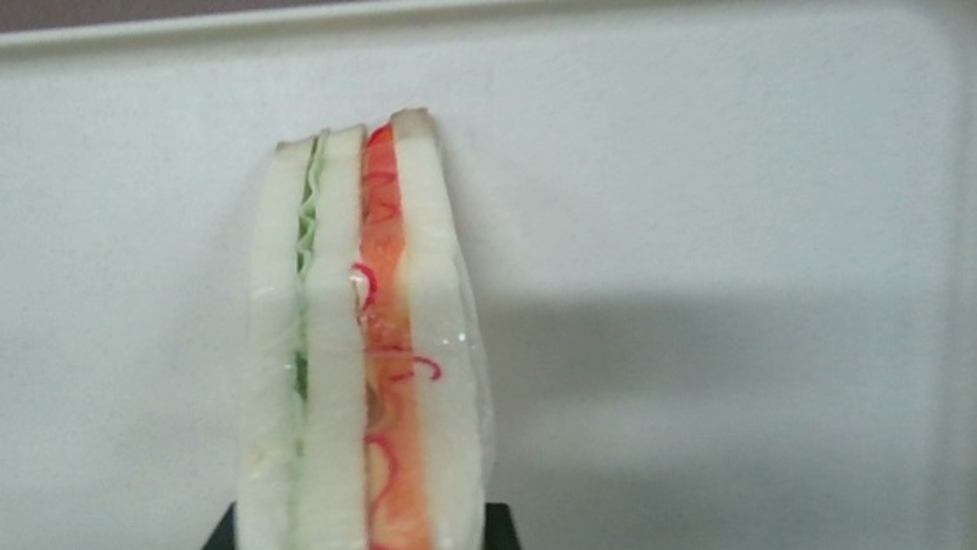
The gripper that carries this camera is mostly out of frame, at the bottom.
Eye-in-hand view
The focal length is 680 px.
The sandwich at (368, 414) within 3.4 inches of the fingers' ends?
yes
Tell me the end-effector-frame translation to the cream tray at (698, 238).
right by 3.7 inches, up by 2.7 inches, forward by 1.8 inches
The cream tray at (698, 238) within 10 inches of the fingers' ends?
yes
